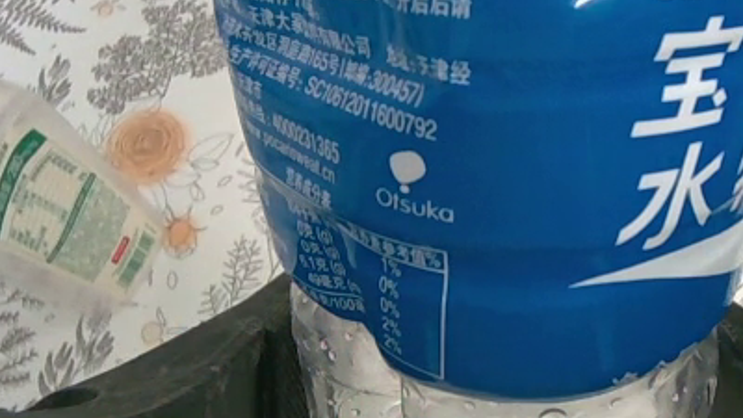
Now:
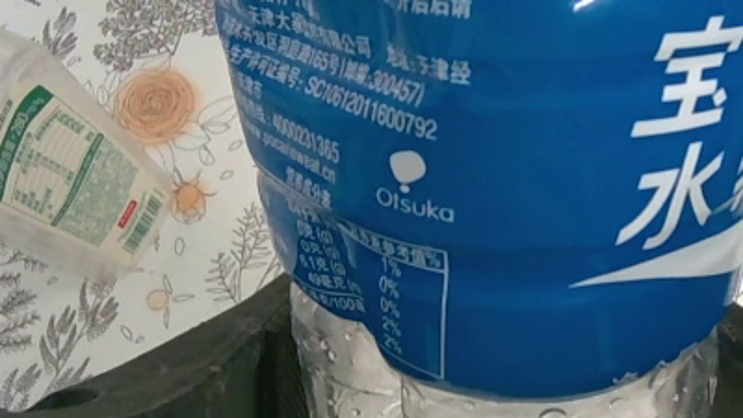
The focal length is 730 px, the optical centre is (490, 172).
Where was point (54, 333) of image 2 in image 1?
[52, 369]
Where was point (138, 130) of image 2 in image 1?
[130, 170]
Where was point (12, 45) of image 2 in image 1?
[7, 92]
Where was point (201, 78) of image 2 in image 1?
[191, 118]
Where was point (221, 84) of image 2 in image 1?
[211, 120]
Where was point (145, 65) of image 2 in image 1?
[137, 108]
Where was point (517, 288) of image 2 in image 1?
moved
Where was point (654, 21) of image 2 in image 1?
on the gripper
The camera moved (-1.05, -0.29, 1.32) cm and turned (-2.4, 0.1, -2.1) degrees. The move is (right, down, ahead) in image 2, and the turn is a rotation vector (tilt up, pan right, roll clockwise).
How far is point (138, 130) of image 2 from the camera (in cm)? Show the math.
In image 1: (130, 170)
Lens distortion: small
With the camera's turn undone = (130, 170) rotated by (2.4, -0.1, 2.1) degrees = (129, 126)
Disparity in x = 129 - 138 = -9 px, too small to triangulate
Depth by eye ≈ 35.6 cm
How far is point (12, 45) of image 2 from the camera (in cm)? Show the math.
In image 1: (7, 92)
Lens distortion: small
With the camera's turn undone = (7, 92) rotated by (2.4, -0.1, 2.1) degrees = (6, 43)
Disparity in x = 6 - 12 = -6 px, too small to triangulate
Depth by eye ≈ 23.2 cm
